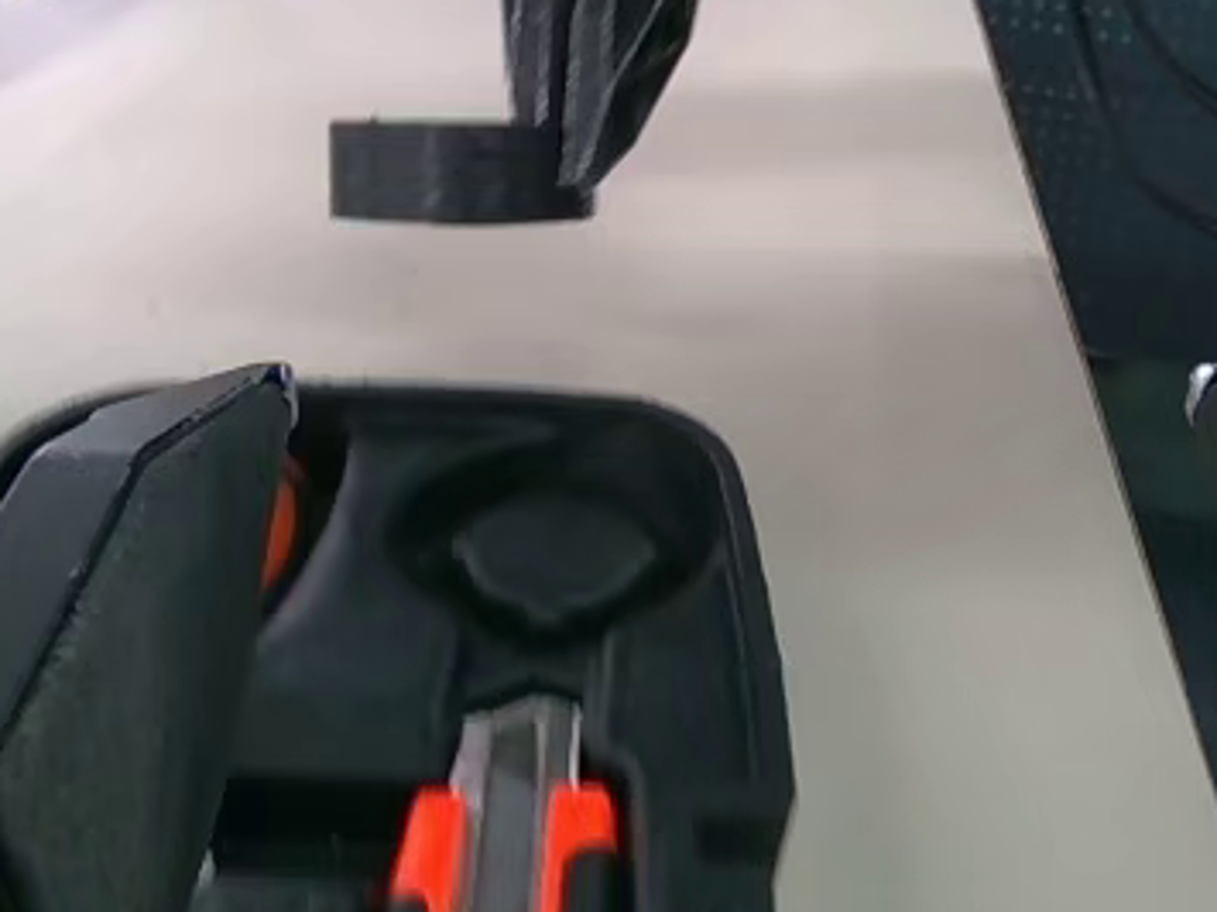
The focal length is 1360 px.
est. length of the roll at (454,166) (cm) = 4.5
object width the roll at (454,166) (cm) = 1.9
